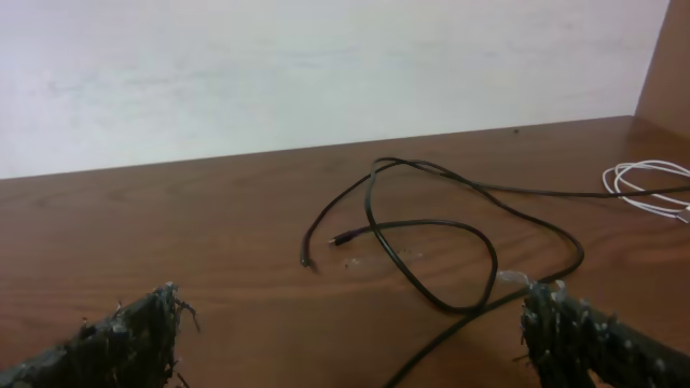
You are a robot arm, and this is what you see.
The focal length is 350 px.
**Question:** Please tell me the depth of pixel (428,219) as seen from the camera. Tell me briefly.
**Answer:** 0.41 meters, roughly.

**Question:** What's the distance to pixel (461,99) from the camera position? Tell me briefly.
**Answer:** Looks like 0.59 meters.

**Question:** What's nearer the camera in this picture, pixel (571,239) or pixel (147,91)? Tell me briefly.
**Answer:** The nearer one is pixel (571,239).

